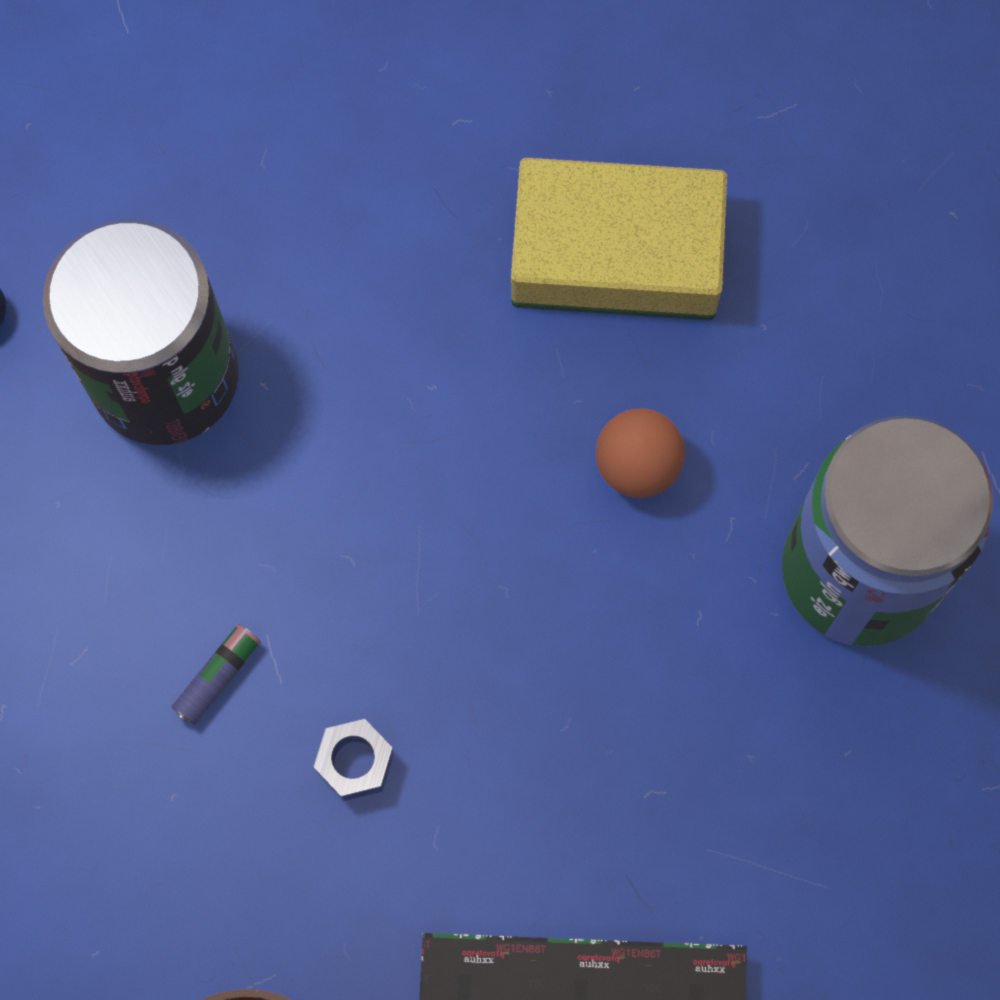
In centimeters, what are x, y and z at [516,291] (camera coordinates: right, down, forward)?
(0.8, -10.3, 98.3)

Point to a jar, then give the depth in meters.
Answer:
(887,530), 0.836 meters

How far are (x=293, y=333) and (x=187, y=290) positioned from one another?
0.118 metres

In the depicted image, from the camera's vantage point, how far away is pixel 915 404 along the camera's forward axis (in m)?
0.987

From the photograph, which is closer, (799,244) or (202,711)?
(202,711)

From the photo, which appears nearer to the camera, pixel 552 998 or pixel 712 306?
pixel 552 998

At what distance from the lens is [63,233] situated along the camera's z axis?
3.336 feet

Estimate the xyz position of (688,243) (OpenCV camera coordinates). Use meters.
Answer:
(0.092, -0.125, 0.974)

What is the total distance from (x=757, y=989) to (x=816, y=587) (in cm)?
18.4

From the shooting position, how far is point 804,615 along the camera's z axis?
3.097ft

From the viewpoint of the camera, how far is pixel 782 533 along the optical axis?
3.177ft

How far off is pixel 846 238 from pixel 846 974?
36.4 centimetres

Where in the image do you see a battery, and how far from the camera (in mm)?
[216,674], 935 mm

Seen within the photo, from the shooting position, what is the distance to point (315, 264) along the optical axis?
101.1 centimetres

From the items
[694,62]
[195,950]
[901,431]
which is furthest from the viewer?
[694,62]

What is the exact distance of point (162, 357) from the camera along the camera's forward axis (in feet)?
2.894

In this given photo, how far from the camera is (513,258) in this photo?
0.974m

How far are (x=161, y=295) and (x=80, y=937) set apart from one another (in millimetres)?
295

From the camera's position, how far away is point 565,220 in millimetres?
978
